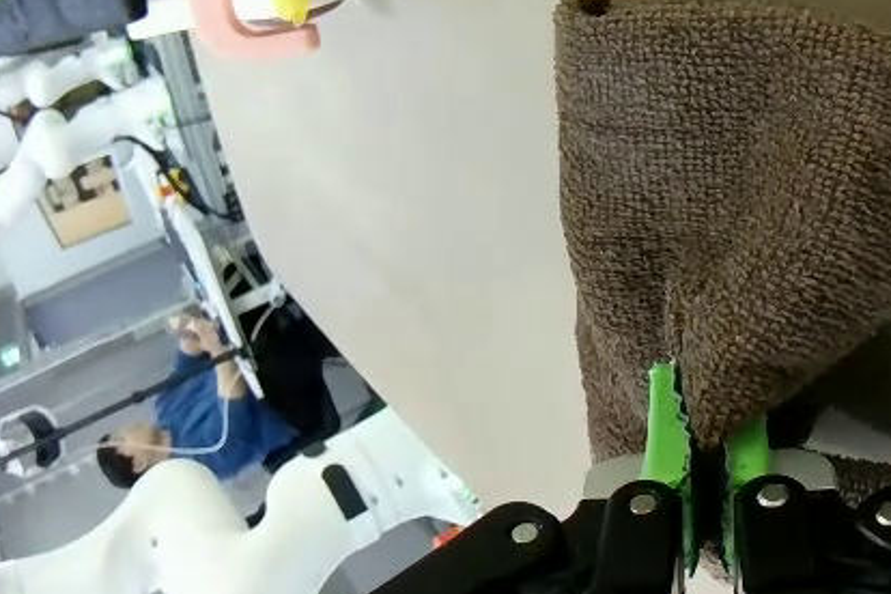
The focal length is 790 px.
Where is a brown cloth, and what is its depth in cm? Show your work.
Pixel: (773, 166)
Edges: (772, 4), (793, 395)
Size in pixels = √((793 - 772)² + (395 - 4)²) = 392 px
Physical size ≈ 6.4 cm
Distance from the camera = focal length × physical size / size in pixels = 790 × 6.4 / 392 = 12.9 cm
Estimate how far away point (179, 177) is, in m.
2.01
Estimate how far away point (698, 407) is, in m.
0.12
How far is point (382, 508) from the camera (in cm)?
68.6
